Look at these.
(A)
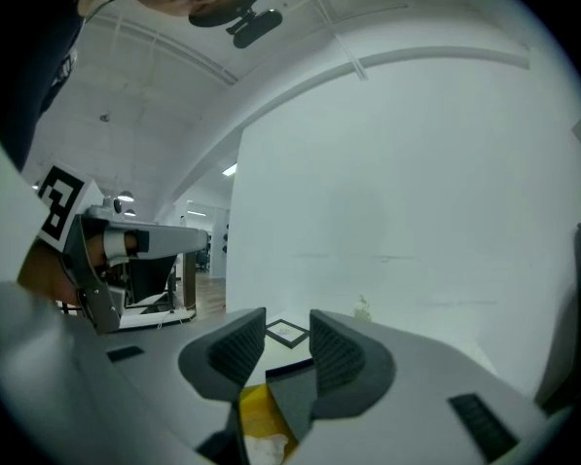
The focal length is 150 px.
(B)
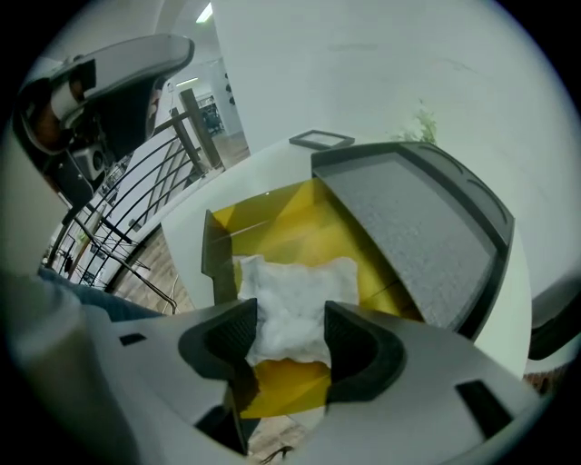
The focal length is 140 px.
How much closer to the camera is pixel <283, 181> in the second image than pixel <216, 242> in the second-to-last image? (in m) 3.98m
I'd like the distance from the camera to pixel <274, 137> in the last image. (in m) Approximately 0.64m
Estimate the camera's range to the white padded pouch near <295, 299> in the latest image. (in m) Approximately 0.10m
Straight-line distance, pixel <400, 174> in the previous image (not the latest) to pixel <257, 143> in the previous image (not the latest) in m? Approximately 0.94m
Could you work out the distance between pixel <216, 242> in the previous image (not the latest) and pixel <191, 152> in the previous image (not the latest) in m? Approximately 2.85m
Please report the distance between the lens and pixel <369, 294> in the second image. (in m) Approximately 0.12m
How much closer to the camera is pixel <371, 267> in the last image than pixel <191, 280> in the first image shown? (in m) 1.53m
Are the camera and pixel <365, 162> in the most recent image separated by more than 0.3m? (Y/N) N
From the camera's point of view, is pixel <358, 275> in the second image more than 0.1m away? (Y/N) Y
